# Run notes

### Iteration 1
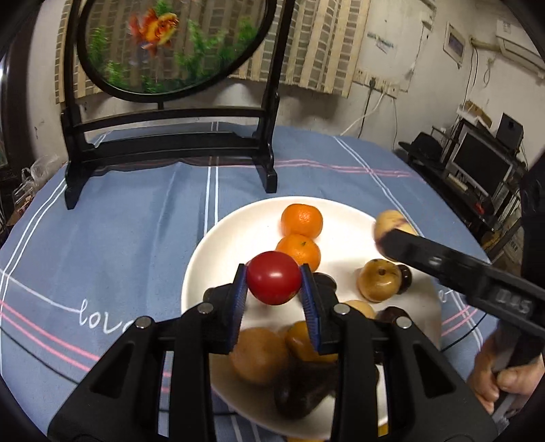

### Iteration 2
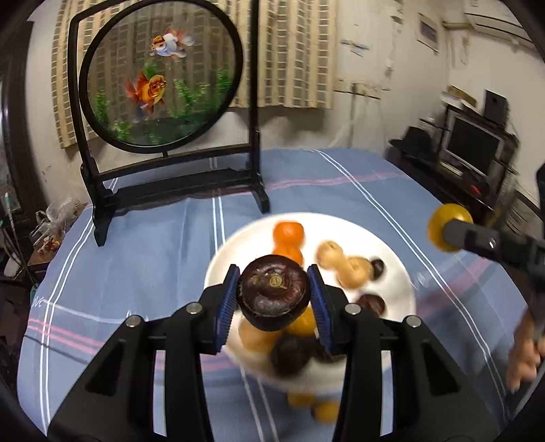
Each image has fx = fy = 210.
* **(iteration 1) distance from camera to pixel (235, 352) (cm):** 11.7
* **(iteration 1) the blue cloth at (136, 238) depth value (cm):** 20.3
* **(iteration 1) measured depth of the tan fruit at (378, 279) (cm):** 18.0
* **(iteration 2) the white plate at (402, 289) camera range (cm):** 22.1
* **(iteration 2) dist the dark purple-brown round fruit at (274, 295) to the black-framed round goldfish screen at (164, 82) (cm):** 36.2
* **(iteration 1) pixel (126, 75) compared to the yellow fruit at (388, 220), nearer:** yellow fruit at (388, 220)
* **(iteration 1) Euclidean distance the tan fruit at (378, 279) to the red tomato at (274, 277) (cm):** 13.2
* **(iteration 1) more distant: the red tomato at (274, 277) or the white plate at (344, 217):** white plate
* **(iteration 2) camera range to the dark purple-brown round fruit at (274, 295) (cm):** 10.3
